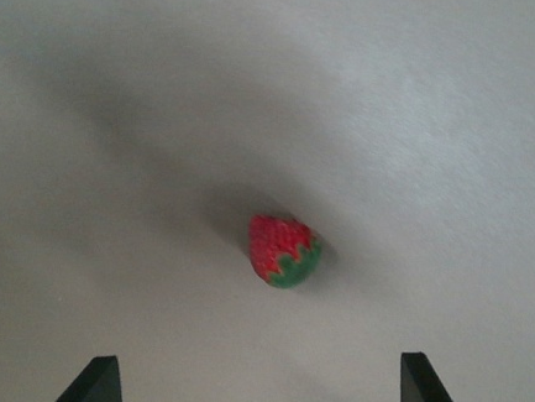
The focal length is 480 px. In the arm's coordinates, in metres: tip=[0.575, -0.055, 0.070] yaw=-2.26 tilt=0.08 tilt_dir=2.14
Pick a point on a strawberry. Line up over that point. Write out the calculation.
Strawberry: pixel (283, 252)
Going straight down, the gripper lands at: (273, 289)
Error right in the image ≈ 0.005 m
Error up in the image ≈ 0.025 m
Image right, in the arm's axes = (cos(yaw), sin(yaw)) = (cos(-2.26), sin(-2.26)) = (-0.636, -0.772)
Image up, in the arm's axes = (-sin(yaw), cos(yaw)) = (0.772, -0.636)
Move = error right × image right + error up × image up = 0.005 × (-0.636, -0.772) + 0.025 × (0.772, -0.636) = (0.016, -0.020) m
New position = tip + move = (0.575, -0.055) + (0.016, -0.020) = (0.591, -0.075) m
Distance to move = √(0.016² + (-0.020)²) = 0.026 m
Lined up to begin with (within 0.02 m)? 0.026 ≥ 0.02, so no
